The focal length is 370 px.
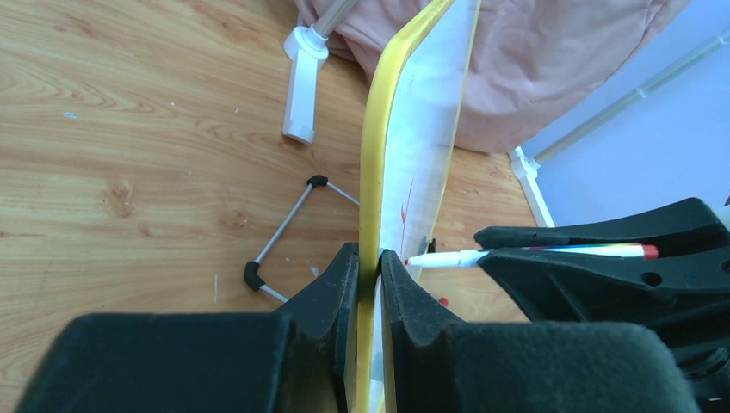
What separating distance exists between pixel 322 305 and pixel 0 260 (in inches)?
9.66

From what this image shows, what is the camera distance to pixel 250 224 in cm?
33.4

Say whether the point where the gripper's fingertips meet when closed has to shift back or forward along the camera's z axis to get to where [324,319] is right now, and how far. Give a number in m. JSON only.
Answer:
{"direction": "back", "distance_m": 0.072}

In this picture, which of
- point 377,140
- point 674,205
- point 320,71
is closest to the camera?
point 377,140

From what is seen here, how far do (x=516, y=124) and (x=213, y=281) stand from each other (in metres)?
0.491

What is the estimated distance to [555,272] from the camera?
0.610 ft

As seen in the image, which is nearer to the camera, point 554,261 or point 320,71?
point 554,261

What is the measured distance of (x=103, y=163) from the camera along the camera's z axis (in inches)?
11.04

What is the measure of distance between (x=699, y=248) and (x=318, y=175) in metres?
0.325

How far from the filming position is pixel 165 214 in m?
0.291

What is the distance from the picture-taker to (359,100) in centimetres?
55.7

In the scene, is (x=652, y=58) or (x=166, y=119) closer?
(x=166, y=119)

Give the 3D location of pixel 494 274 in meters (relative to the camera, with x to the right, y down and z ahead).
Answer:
(0.064, 0.033, 0.193)

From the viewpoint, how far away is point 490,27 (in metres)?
0.469

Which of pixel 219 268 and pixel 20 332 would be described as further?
pixel 219 268

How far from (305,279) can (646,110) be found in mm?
786

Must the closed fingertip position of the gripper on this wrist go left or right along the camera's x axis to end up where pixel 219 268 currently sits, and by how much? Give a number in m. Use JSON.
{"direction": "left", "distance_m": 0.121}

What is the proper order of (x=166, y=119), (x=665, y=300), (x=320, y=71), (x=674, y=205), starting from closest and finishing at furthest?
1. (x=665, y=300)
2. (x=674, y=205)
3. (x=166, y=119)
4. (x=320, y=71)

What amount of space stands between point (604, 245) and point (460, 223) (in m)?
0.363

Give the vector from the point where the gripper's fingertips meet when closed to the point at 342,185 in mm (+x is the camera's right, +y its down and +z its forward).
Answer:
(-34, -48, 288)

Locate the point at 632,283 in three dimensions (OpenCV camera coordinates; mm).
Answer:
(124, 35, 174)

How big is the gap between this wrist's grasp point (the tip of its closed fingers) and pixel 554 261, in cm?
9.7

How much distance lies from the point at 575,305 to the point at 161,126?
1.139 ft

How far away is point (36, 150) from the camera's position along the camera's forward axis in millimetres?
257

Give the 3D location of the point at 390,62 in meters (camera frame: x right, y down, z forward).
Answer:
(0.005, -0.038, 0.096)

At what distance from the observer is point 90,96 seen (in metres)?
0.301

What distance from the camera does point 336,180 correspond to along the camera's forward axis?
1.427ft
